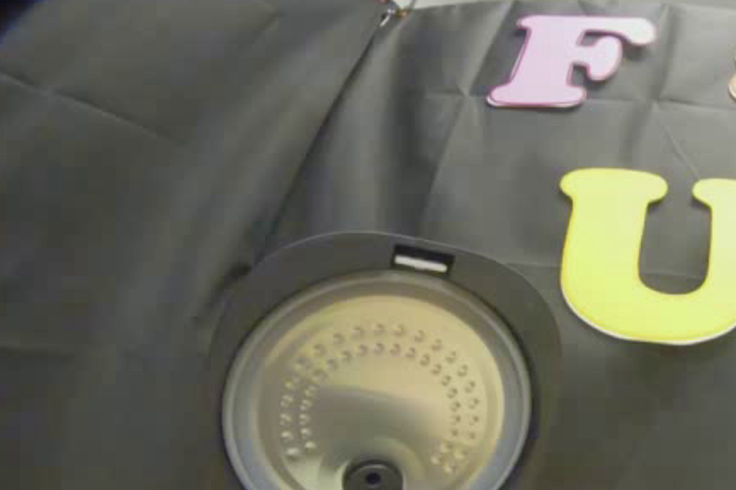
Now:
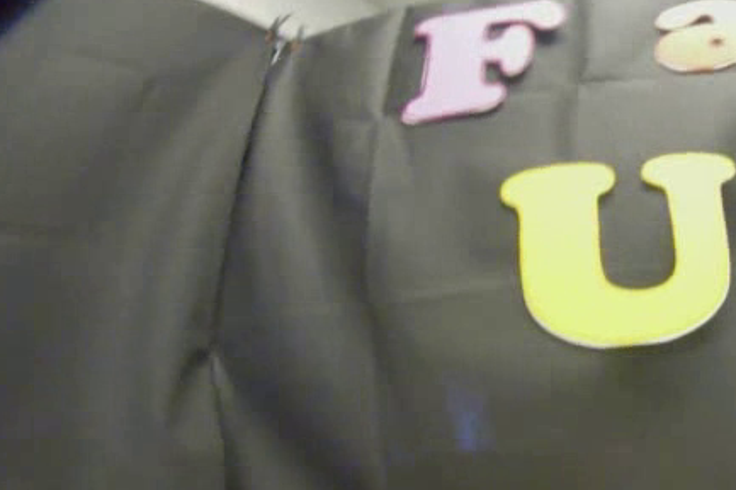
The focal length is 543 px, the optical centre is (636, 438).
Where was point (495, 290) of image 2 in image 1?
[535, 268]
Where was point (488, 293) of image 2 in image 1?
[528, 270]
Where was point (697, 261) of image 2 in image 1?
[727, 278]
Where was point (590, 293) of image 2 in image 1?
[622, 288]
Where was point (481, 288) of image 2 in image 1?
[523, 264]
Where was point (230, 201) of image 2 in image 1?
[309, 140]
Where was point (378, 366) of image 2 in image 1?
hidden
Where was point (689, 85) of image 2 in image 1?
out of view
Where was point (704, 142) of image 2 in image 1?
out of view
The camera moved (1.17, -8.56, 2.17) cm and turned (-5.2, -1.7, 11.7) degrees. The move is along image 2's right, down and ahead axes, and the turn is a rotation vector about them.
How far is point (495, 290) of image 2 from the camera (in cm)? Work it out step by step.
Same point in image 1: (535, 268)
Lens distortion: too large to triangulate
Estimated depth ≈ 75.5 cm
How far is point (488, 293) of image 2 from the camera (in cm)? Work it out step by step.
Same point in image 1: (528, 270)
Lens distortion: too large to triangulate
Estimated depth ≈ 75.5 cm
